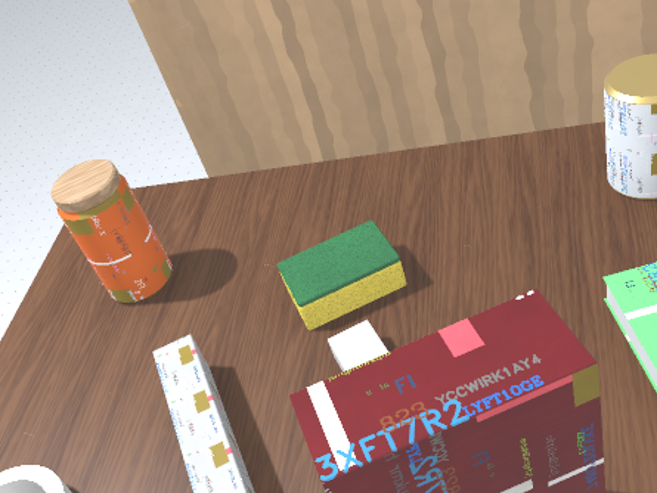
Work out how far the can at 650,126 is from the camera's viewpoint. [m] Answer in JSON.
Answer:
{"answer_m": 0.70}
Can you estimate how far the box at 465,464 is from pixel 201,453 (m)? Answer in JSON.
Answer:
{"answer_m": 0.26}
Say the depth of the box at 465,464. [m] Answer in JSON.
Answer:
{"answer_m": 0.41}
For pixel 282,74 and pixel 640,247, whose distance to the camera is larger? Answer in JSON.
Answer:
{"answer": "pixel 282,74"}
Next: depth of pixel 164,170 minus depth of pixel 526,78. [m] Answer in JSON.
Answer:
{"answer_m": 1.64}
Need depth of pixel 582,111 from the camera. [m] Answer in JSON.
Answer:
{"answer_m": 1.26}
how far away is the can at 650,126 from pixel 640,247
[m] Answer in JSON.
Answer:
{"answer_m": 0.10}
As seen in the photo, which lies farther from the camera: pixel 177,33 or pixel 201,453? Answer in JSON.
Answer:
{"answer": "pixel 177,33"}
